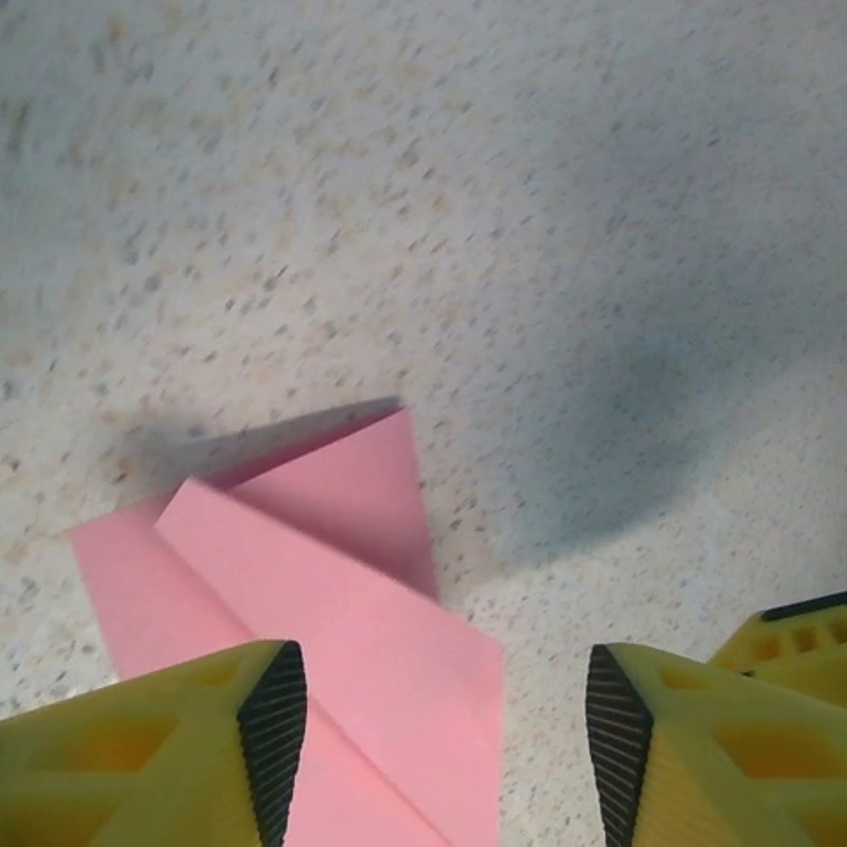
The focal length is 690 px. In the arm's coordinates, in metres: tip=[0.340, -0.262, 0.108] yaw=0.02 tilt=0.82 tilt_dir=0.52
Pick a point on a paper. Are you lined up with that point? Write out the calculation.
Paper: at (307, 551)
Where the gripper would land if lowered vertically: (183, 537)
Gap right in the picture: about 0.027 m
Gap up in the picture: about -0.007 m
Picture right, in the arm's axes = (cos(yaw), sin(yaw)) = (cos(0.02), sin(0.02)) = (1.000, 0.020)
Picture up, in the arm's axes = (-sin(yaw), cos(yaw)) = (-0.020, 1.000)
Move = gap right * picture right + gap up * picture up = 0.027 * (1.000, 0.020) + (-0.007) * (-0.020, 1.000) = (0.027, -0.006) m
Goal = tip + move = (0.340, -0.262) + (0.027, -0.006) = (0.367, -0.268) m
Length of the move = sqrt(0.027^2 + (-0.006)^2) = 0.028 m
Lined up (within 0.02 m)? 0.028 >= 0.02, so no
